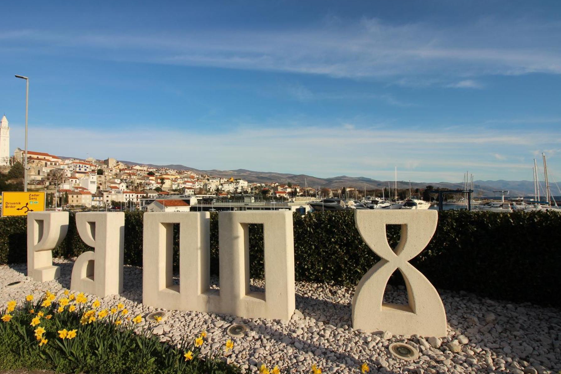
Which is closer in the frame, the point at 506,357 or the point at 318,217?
the point at 506,357

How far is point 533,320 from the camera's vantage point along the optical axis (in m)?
5.61

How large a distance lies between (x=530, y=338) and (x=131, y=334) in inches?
240

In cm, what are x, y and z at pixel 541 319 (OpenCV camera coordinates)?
(450, 230, 566)

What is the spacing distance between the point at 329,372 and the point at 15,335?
15.2 ft

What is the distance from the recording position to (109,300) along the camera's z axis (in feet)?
21.8

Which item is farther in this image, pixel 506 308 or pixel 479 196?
pixel 479 196

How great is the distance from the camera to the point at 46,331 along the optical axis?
4.66 metres

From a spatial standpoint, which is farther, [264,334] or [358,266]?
[358,266]

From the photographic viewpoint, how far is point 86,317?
450 cm

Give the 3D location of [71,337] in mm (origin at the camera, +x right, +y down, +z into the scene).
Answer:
(-2821, 2040, 4159)

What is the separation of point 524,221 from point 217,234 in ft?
21.8

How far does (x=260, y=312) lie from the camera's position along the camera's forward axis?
569cm

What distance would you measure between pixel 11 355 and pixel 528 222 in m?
8.72

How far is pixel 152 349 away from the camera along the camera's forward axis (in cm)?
412

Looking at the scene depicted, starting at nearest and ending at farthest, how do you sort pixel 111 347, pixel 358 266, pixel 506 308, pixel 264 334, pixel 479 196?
pixel 111 347 → pixel 264 334 → pixel 506 308 → pixel 358 266 → pixel 479 196

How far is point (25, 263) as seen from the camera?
33.1 ft

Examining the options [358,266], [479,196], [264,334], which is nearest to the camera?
[264,334]

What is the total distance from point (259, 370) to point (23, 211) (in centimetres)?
1304

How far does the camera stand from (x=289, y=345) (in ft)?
15.6

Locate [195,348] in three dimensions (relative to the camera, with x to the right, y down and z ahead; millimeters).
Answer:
(-1139, 2173, 4186)

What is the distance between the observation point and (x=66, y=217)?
849 cm

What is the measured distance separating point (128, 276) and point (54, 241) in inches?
83.9
